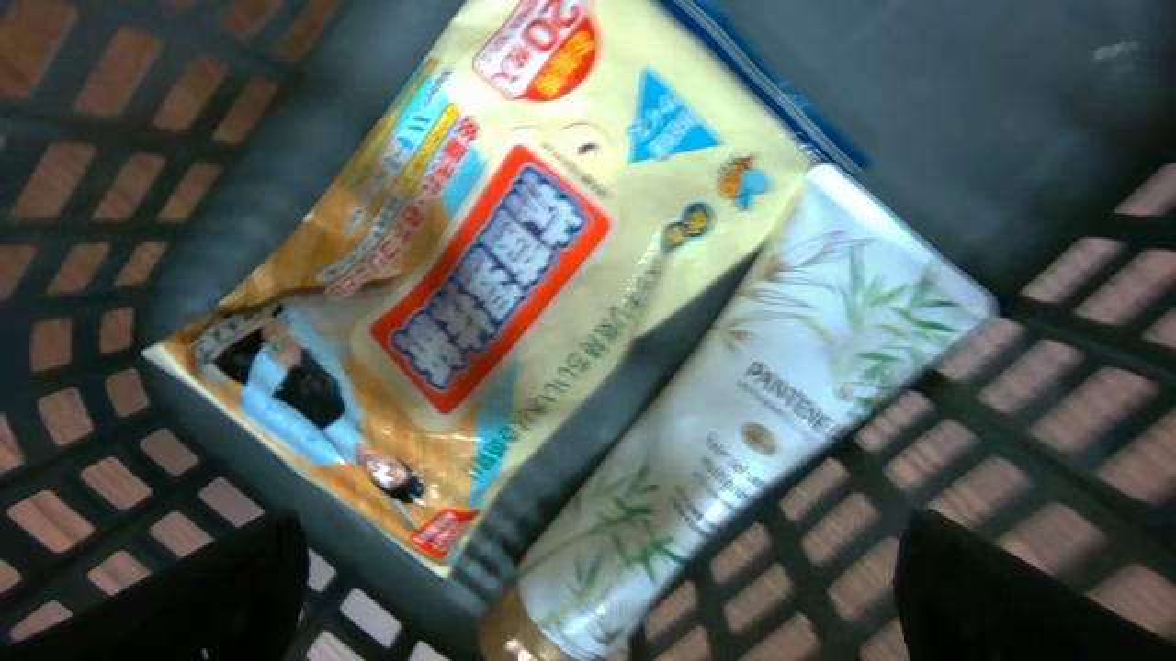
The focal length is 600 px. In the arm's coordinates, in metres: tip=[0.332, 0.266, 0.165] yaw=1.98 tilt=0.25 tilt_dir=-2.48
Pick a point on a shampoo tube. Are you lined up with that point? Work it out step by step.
Shampoo tube: at (851, 309)
Where the gripper would land: (607, 373)
Error right in the image ≈ 0.078 m
Error up in the image ≈ 0.021 m
Image right, in the arm's axes = (cos(yaw), sin(yaw)) = (cos(1.98), sin(1.98)) = (-0.398, 0.917)
Image up, in the arm's axes = (-sin(yaw), cos(yaw)) = (-0.917, -0.398)
Move = error right · image right + error up · image up = 0.078 · (-0.398, 0.917) + 0.021 · (-0.917, -0.398) = (-0.050, 0.063) m
Target = tip + move = (0.332, 0.266) + (-0.050, 0.063) = (0.282, 0.329) m
Distance to move = √((-0.050)² + 0.063²) = 0.080 m
Lined up (within 0.02 m)? 0.080 ≥ 0.02, so no
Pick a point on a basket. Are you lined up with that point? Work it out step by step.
Basket: at (1006, 112)
Where the gripper would land: (607, 373)
Error right in the image ≈ 0.133 m
Error up in the image ≈ 0.086 m
Image right, in the arm's axes = (cos(yaw), sin(yaw)) = (cos(1.98), sin(1.98)) = (-0.398, 0.917)
Image up, in the arm's axes = (-sin(yaw), cos(yaw)) = (-0.917, -0.398)
Move = error right · image right + error up · image up = 0.133 · (-0.398, 0.917) + 0.086 · (-0.917, -0.398) = (-0.132, 0.088) m
Target = tip + move = (0.332, 0.266) + (-0.132, 0.088) = (0.200, 0.354) m
Distance to move = √((-0.132)² + 0.088²) = 0.159 m
Lined up (within 0.02 m)? 0.159 ≥ 0.02, so no
